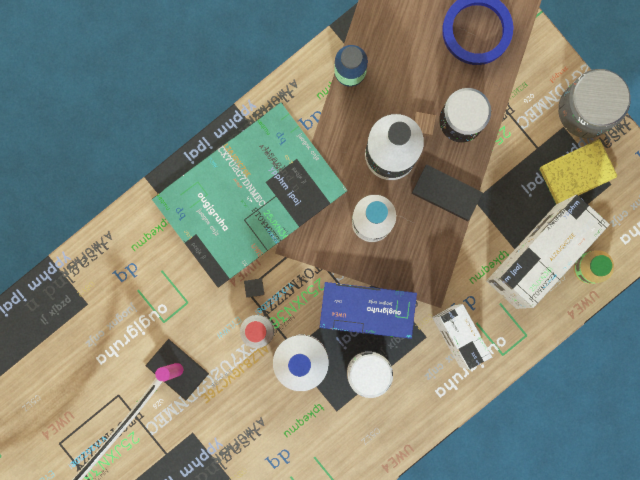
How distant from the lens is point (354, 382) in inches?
97.85

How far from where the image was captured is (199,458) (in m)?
2.61

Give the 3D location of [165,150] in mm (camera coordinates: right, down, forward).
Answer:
(-286, -166, 3291)

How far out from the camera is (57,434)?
2.61 metres

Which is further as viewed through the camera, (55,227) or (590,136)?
(55,227)

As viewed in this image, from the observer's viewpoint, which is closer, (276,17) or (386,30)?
(386,30)

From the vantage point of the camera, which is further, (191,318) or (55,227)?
(55,227)

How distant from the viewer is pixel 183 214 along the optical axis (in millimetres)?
2606

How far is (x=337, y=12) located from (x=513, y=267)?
1037 mm

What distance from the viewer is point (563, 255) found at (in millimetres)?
2403

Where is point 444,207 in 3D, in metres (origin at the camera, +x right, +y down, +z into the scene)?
(0.182, -0.047, 2.593)

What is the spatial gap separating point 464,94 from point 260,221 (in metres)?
0.35

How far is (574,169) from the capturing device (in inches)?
101.94

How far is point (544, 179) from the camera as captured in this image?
262.0 cm

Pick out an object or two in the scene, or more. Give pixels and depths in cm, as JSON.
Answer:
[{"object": "cube", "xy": [425, 123], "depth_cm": 260.0}, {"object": "box", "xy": [368, 310], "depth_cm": 254.2}]

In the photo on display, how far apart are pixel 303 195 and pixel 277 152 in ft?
0.24

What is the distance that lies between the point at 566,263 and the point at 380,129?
1.017 ft

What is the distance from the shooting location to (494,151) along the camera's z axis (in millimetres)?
2627
